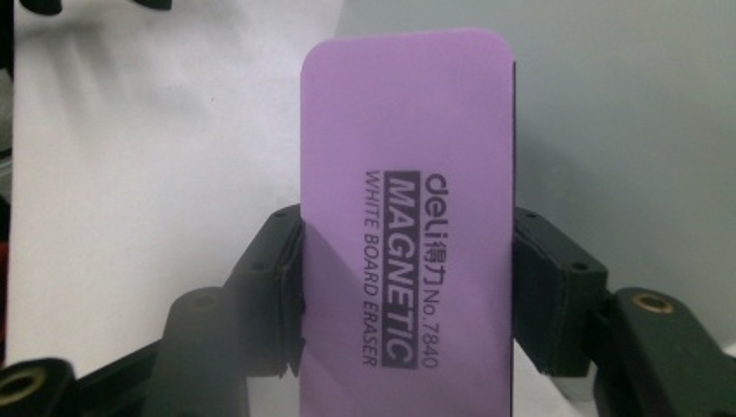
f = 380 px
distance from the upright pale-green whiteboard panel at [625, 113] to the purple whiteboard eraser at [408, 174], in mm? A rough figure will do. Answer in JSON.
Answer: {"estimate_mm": 70}
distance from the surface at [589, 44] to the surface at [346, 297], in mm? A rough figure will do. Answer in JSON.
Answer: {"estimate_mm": 100}
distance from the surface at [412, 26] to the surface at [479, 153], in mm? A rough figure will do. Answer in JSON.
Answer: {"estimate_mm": 113}
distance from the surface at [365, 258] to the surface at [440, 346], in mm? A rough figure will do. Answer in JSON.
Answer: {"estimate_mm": 23}
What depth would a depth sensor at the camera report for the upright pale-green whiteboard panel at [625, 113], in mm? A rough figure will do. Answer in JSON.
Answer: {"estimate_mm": 104}
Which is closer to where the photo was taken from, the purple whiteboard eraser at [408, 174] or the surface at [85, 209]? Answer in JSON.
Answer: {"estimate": "purple whiteboard eraser at [408, 174]"}
